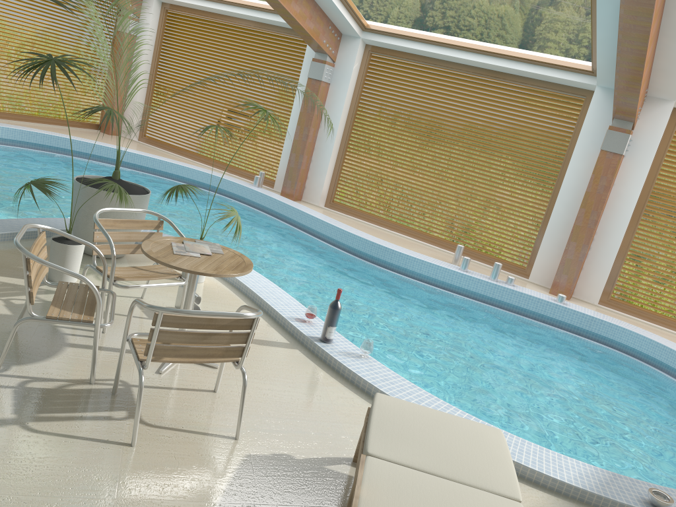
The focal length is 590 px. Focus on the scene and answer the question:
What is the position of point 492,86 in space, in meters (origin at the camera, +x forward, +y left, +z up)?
(9.61, -2.54, 2.74)

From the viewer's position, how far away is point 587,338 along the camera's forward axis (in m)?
7.82

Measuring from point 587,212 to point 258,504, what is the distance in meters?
7.15

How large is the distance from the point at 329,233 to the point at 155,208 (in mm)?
2650

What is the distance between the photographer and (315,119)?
10.5m

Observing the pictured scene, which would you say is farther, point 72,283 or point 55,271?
point 55,271

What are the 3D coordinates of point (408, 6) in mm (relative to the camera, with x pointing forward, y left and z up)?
(16851, -2043, 7116)

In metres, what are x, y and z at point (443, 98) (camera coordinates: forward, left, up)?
(10.05, -1.81, 2.66)

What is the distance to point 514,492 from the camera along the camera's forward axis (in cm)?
254

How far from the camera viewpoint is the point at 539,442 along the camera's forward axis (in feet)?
15.0

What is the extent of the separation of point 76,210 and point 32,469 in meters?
3.03

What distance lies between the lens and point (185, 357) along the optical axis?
9.75 feet

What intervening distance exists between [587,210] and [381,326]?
4040 mm

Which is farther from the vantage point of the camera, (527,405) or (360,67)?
(360,67)

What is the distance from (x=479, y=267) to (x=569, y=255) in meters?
1.37

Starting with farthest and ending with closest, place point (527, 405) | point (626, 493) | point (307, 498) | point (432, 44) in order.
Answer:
point (432, 44) → point (527, 405) → point (626, 493) → point (307, 498)

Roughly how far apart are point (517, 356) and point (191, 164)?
26.2ft

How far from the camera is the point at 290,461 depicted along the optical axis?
307cm

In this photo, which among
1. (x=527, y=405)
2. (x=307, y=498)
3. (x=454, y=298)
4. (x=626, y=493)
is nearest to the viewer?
(x=307, y=498)

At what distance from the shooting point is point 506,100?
9575mm

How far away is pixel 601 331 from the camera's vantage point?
7.70 metres

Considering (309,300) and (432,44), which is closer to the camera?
(309,300)

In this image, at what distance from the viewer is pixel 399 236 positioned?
10.1 metres
